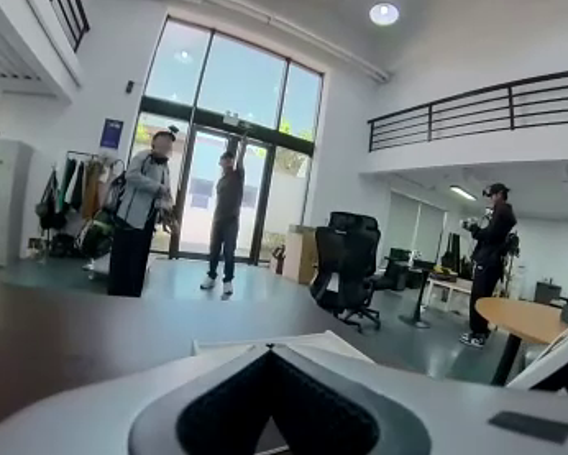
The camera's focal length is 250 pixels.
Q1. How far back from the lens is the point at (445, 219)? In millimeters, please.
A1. 7218 mm

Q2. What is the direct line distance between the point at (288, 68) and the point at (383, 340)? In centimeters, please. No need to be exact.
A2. 540 cm

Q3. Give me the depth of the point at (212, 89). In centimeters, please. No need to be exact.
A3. 421 cm

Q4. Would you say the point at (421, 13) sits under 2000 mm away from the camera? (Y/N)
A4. N

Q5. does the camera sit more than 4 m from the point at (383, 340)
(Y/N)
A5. N

